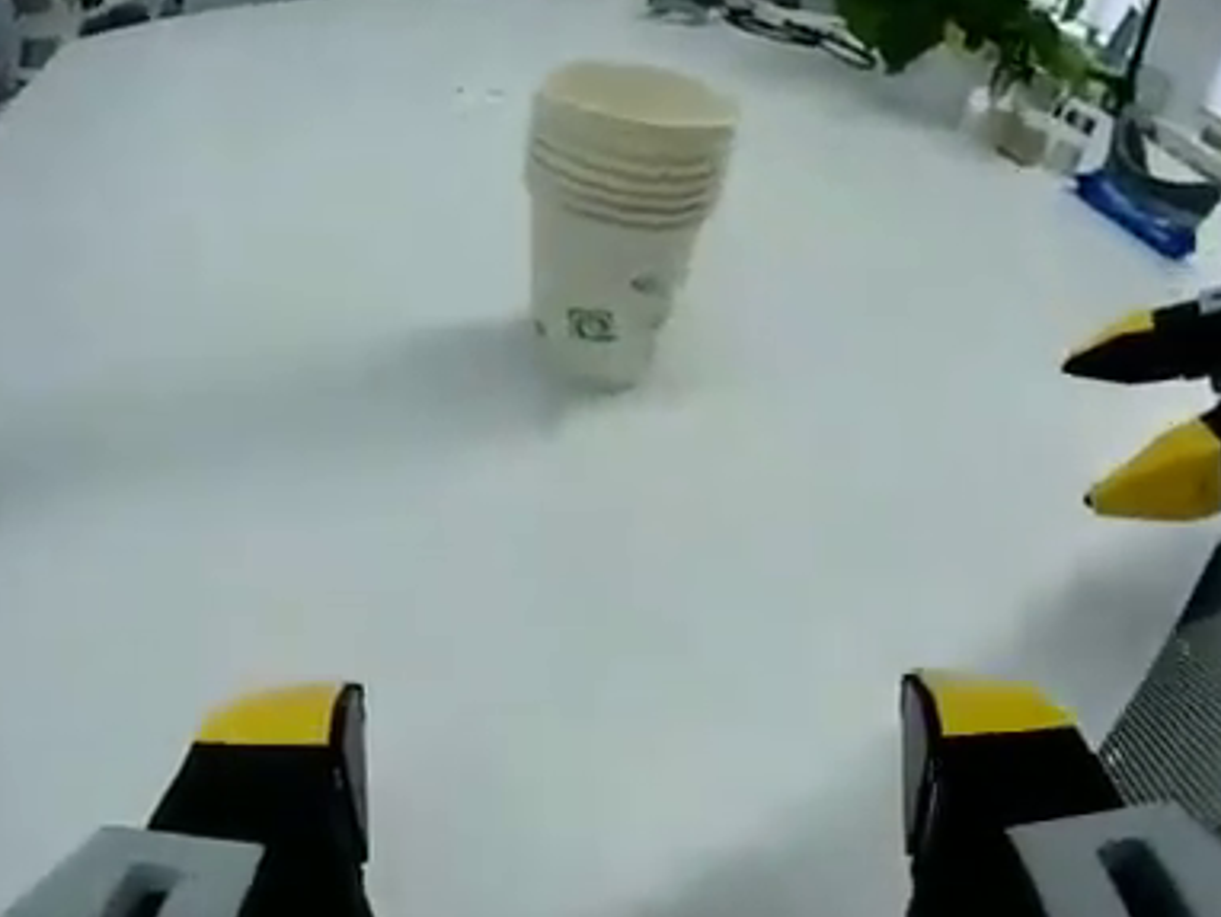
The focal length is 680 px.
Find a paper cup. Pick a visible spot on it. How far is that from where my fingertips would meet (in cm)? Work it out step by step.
Where the fingertips would meet: at (614, 635), depth: about 12.4 cm
Paper cup: at (605, 279), depth: about 24.5 cm
Ahead = object depth - fingertip depth = 24.5 - 12.4 = 12.1 cm
Right of the fingertips: about -0.5 cm
Down from the fingertips: about -8.5 cm
Distance = sqrt(ahead^2 + right^2 + down^2) = sqrt(12.1^2 + (-0.5)^2 + (-8.5)^2) = 14.8 cm
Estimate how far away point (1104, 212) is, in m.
0.651
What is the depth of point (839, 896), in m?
0.141
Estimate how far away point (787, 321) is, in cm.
34.9
